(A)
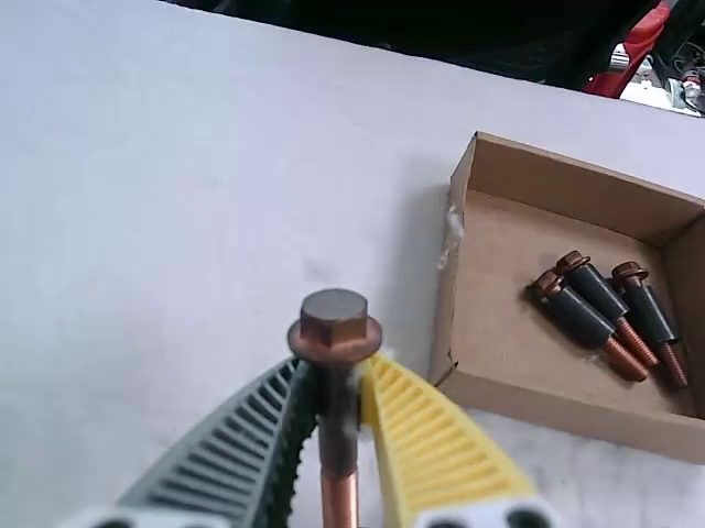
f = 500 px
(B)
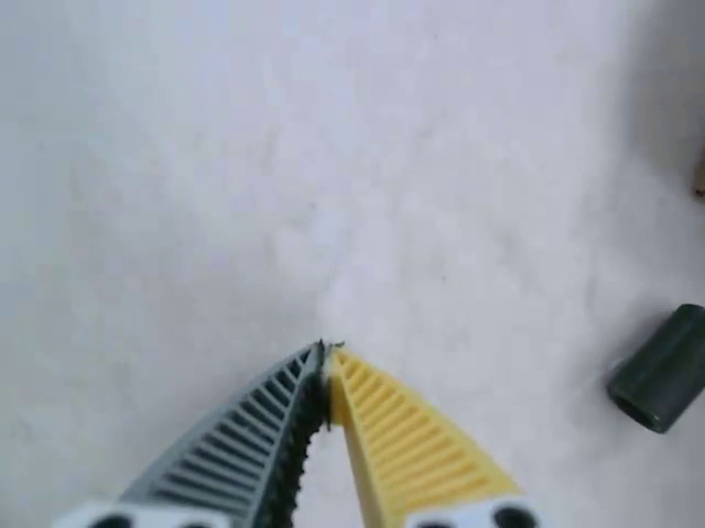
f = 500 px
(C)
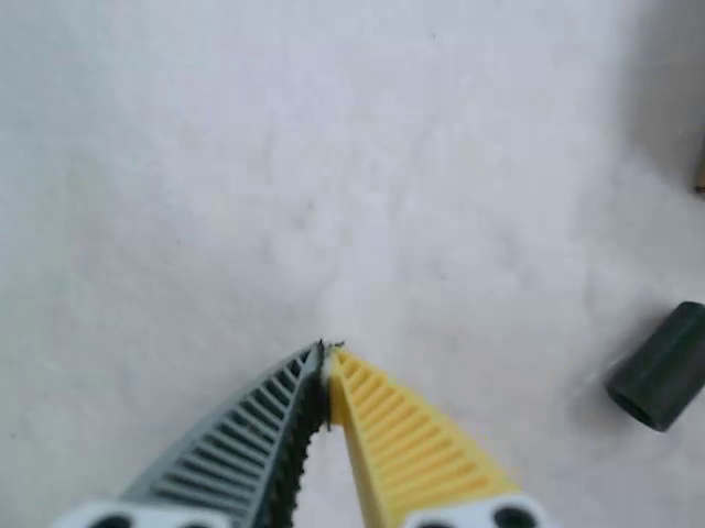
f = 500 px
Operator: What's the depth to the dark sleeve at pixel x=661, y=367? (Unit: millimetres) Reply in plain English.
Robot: Looking through the camera, the dark sleeve at pixel x=661, y=367 is about 137 mm away.
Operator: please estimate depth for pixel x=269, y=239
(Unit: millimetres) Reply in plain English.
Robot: Measured from the camera, pixel x=269, y=239 is 148 mm away.
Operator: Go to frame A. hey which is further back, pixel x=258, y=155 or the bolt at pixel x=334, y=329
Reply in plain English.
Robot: Of pixel x=258, y=155 and the bolt at pixel x=334, y=329, the one farther from the camera is pixel x=258, y=155.
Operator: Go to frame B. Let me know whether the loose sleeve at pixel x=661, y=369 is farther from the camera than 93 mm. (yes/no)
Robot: Yes
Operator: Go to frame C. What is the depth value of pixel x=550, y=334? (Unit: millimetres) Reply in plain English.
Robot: The distance between the camera and pixel x=550, y=334 comes out to 149 mm.
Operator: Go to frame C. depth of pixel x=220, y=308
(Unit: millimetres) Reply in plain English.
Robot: The distance from the camera to pixel x=220, y=308 is 145 mm.
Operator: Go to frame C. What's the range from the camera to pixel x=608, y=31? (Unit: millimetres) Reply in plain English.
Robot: Measured from the camera, pixel x=608, y=31 is 160 mm away.
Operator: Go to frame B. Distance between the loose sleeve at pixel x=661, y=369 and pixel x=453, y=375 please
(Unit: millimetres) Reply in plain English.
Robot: The Euclidean distance from the loose sleeve at pixel x=661, y=369 to pixel x=453, y=375 measures 56 mm.
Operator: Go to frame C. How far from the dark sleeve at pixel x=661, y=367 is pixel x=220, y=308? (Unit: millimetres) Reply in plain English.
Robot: From pixel x=220, y=308 to the dark sleeve at pixel x=661, y=367 it is 125 mm.
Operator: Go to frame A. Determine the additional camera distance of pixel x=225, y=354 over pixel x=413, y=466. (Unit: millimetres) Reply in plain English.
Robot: The depth gap between pixel x=413, y=466 and the farther pixel x=225, y=354 is 148 mm.
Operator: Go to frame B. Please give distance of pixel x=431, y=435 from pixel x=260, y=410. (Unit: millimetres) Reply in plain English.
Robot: The actual distance between pixel x=431, y=435 and pixel x=260, y=410 is close to 33 mm.
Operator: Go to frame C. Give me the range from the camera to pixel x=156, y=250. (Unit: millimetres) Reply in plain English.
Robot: Pixel x=156, y=250 sits 146 mm from the camera.
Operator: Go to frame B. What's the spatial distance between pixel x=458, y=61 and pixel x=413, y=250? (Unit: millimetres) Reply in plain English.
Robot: Pixel x=458, y=61 and pixel x=413, y=250 are 62 mm apart.
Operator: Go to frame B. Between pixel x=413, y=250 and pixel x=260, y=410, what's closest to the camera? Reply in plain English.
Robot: In the depth comparison of pixel x=413, y=250 and pixel x=260, y=410, the closer one is pixel x=260, y=410.
